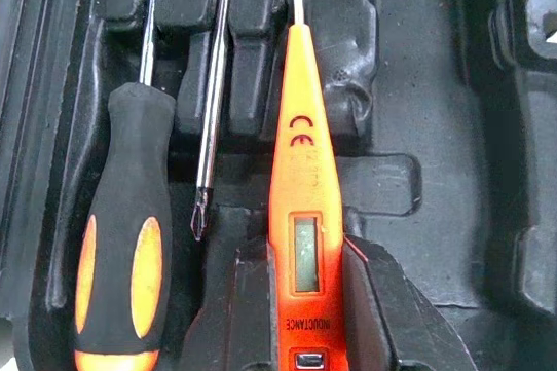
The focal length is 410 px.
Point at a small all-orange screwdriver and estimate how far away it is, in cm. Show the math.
Location: (300, 237)
Opposite edges: (270, 222), (341, 219)
Size in the image = sqrt((341 - 270)^2 + (222 - 219)^2) = 71 px
Real size ≈ 1.6 cm
Depth = focal length * real size / size in the image = 410 * 1.6 / 71 = 9.2 cm
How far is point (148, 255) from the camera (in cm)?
10.5
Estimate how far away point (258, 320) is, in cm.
6.5
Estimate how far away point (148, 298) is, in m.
0.10
